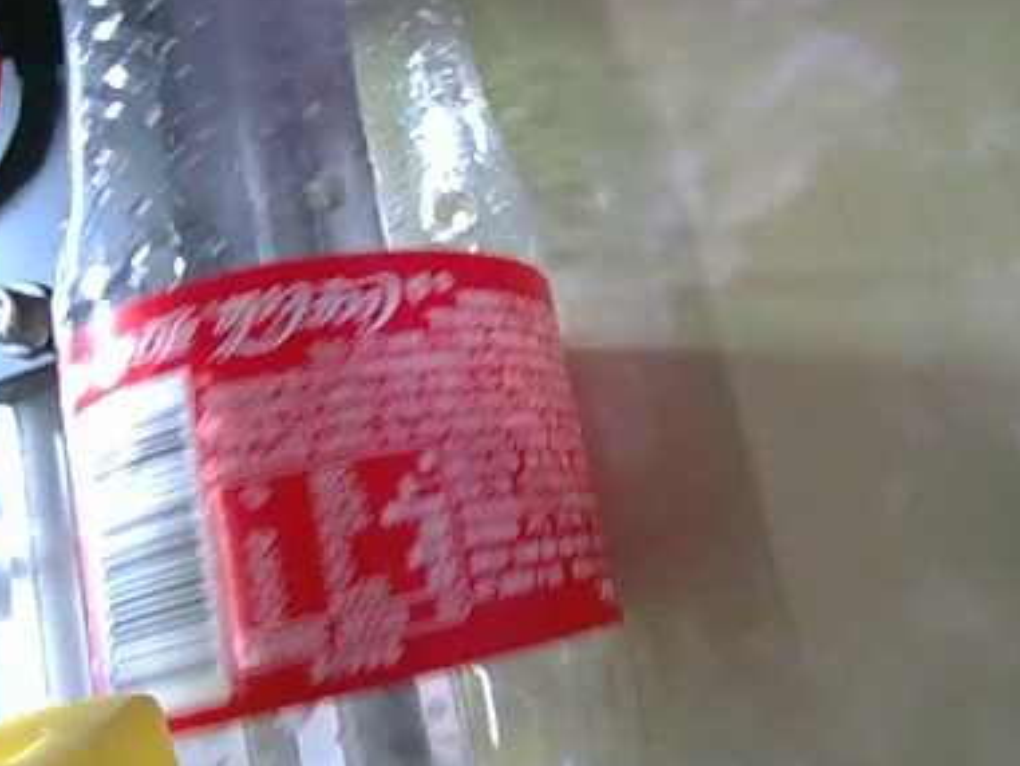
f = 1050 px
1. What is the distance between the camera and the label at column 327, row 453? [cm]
11.1
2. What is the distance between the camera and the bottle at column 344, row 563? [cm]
10.9
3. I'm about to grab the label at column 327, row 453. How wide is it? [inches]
2.3
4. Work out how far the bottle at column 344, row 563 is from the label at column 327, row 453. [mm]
12
